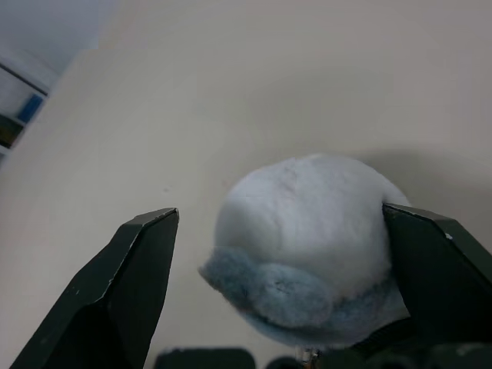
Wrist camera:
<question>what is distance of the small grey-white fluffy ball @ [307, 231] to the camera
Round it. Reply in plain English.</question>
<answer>About 3 inches from the camera.</answer>
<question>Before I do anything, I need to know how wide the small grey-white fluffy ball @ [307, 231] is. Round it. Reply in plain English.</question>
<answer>About 2 inches.</answer>
